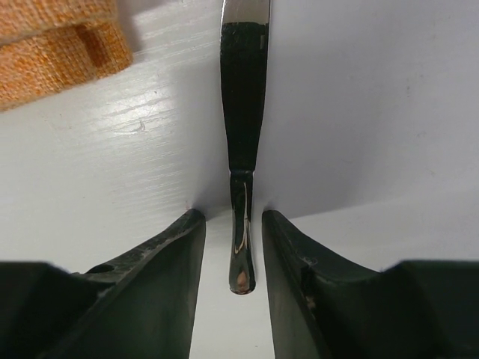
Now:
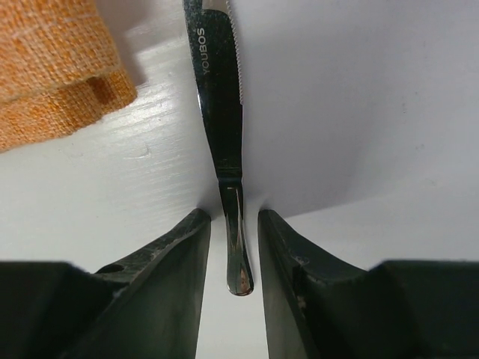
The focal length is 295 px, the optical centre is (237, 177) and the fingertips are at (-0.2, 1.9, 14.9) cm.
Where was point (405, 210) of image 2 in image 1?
[408, 213]
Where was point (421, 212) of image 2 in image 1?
[423, 215]
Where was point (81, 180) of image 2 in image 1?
[68, 156]
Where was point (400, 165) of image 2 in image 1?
[405, 163]
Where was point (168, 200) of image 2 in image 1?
[160, 182]
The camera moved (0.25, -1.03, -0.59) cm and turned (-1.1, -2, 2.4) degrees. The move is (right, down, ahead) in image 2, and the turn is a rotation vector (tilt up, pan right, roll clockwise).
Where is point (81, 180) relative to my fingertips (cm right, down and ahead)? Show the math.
Match in image 1: (68, 156)
Lens distortion: small
Without the rotation = (68, 156) rotated by (1.1, 2, -2.4) degrees = (80, 158)
Parallax in y = 158 - 180 = -22 px
Pixels from centre = 158 - 177 = -19 px
Depth = (focal length · move down - pixels from centre · move ahead) / parallax = (295 · (-1.03) - (-19) · (-0.59)) / (-22) = (-303.85 - 11.21) / (-22) = -315.06 / (-22) = 14.3 cm
Right of the camera = (x - centre x) · depth / focal length = (81 - 237) · 14.3 / 295 = -7.6 cm
Down from the camera = (y - centre y) · depth / focal length = (180 - 177) · 14.3 / 295 = 0.1 cm
From the fingertips = (right, down, depth) - fingertips = (-7.6, 0.1, 14.3) - (-0.2, 1.9, 14.9) = (-7.4, -1.8, -0.6) cm
Would the fingertips close on that exact spot? no
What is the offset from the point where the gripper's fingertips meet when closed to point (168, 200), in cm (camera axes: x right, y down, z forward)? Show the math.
Match in image 1: (160, 182)
Lens distortion: small
Without the rotation = (160, 182) rotated by (1.1, 2, -2.4) degrees = (171, 179)
Parallax in y = 179 - 200 = -21 px
Pixels from centre = 179 - 177 = 2 px
Depth = (focal length · move down - pixels from centre · move ahead) / parallax = (295 · (-1.03) - 2 · (-0.59)) / (-21) = (-303.85 - (-1.18)) / (-21) = -302.67 / (-21) = 14.4 cm
Right of the camera = (x - centre x) · depth / focal length = (168 - 237) · 14.4 / 295 = -3.4 cm
Down from the camera = (y - centre y) · depth / focal length = (200 - 177) · 14.4 / 295 = 1.1 cm
From the fingertips = (right, down, depth) - fingertips = (-3.4, 1.1, 14.4) - (-0.2, 1.9, 14.9) = (-3.2, -0.8, -0.5) cm
Would the fingertips close on that exact spot? maybe
